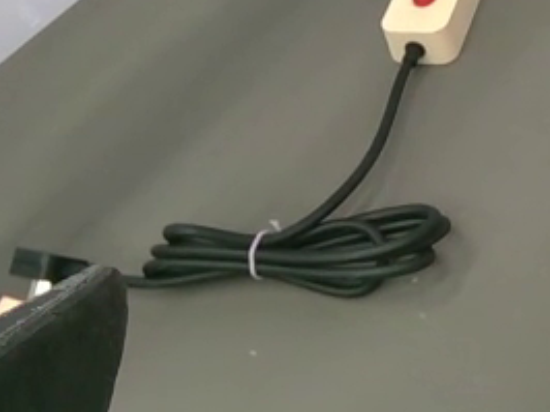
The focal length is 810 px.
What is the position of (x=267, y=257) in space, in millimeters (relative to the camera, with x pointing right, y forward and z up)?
(-3, 430, -27)

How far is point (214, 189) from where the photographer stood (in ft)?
1.693

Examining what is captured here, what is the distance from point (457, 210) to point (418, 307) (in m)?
0.061

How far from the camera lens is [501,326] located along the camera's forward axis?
1.253 ft

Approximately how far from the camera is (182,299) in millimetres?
473

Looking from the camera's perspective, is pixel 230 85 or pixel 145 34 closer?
pixel 230 85

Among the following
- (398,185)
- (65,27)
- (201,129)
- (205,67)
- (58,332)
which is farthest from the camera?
(65,27)

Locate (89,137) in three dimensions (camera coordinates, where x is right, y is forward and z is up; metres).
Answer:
(-0.130, 0.599, 0.049)

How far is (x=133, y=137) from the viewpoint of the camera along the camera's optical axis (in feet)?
1.901

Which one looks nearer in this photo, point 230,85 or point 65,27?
point 230,85

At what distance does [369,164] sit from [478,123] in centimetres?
7.1

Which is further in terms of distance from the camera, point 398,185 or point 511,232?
point 398,185

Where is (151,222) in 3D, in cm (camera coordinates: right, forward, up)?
(-7.5, 52.2, -1.0)

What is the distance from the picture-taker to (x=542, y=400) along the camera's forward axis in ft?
1.158

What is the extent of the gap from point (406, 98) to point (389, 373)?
0.184 meters

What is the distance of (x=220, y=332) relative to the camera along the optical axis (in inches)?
17.68

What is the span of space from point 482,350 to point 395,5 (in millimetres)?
239

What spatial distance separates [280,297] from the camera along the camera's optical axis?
0.446 meters

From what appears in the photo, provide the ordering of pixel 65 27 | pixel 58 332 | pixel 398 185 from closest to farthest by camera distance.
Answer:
pixel 58 332 → pixel 398 185 → pixel 65 27

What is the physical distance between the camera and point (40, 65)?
683 mm

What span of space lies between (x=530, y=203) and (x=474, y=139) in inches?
2.32

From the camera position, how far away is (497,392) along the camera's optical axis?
364 mm

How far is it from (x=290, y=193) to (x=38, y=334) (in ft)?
1.230
